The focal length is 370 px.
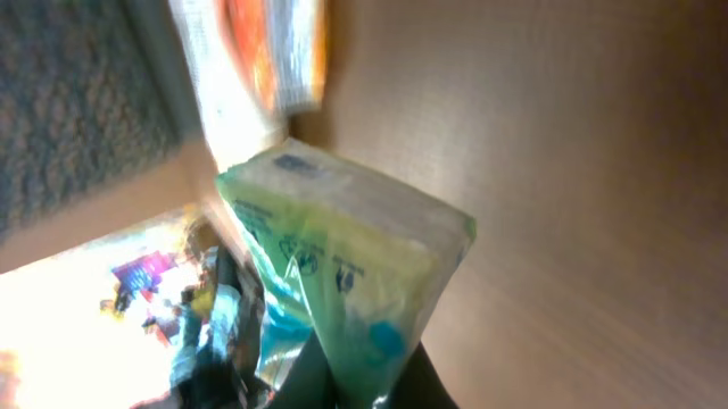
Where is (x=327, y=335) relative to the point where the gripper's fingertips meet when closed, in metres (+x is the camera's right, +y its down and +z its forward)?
(-0.006, -0.012, -0.030)

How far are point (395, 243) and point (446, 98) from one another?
7.3cm

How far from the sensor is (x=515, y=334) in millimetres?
137

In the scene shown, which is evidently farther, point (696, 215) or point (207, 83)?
point (207, 83)

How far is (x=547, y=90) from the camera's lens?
9.2 centimetres

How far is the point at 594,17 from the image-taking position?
0.078 m

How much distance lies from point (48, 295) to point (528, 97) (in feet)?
10.600

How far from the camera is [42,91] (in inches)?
14.34

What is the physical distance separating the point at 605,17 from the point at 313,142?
167 mm

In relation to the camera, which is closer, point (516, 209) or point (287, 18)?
point (516, 209)

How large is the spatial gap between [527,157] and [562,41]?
0.032 metres

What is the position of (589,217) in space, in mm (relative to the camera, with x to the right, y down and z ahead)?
(60, 4, 96)

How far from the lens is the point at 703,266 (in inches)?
3.09

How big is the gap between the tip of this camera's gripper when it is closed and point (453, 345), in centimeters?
10.0

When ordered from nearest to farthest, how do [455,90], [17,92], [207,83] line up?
[455,90], [207,83], [17,92]

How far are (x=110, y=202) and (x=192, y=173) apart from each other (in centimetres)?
16.8

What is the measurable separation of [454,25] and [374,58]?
0.043 metres

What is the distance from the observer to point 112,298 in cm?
250.7

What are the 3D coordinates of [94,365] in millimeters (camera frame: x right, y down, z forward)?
(-1964, 1201, 2700)

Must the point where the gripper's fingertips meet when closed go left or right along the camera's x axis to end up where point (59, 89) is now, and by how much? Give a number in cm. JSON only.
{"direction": "left", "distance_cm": 30.7}

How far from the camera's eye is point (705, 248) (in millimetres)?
77

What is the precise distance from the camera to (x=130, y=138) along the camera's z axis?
0.437 m

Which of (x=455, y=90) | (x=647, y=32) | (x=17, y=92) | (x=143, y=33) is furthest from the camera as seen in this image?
(x=143, y=33)

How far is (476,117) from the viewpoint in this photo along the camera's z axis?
0.115m

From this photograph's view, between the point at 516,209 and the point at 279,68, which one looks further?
the point at 279,68

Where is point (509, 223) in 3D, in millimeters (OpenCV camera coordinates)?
(48, 7, 120)

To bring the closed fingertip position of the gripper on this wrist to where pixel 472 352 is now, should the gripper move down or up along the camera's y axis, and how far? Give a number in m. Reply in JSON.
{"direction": "down", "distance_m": 0.033}
